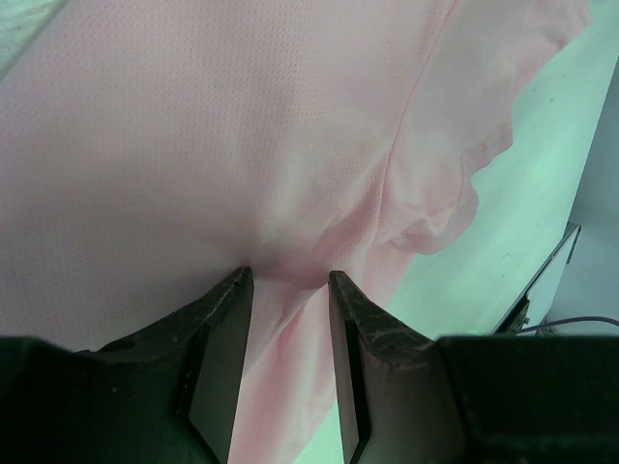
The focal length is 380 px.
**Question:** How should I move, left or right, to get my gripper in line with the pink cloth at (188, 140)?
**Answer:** left

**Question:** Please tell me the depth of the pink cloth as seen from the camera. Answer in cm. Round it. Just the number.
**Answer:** 11

